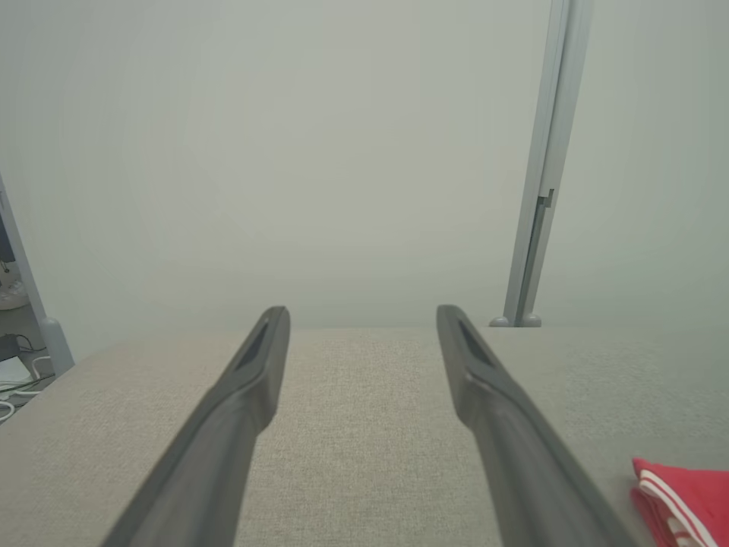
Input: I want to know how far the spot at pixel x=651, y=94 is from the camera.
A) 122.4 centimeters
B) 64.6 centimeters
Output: B)
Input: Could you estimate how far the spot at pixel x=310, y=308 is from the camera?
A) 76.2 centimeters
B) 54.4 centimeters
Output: A)
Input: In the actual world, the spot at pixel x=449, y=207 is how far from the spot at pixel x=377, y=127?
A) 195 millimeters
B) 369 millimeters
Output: A)
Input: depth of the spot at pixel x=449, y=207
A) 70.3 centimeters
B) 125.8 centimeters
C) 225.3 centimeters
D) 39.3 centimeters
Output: A)
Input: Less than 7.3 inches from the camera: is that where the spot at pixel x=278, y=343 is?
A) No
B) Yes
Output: B)
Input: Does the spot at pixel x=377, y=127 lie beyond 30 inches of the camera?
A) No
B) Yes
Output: A)
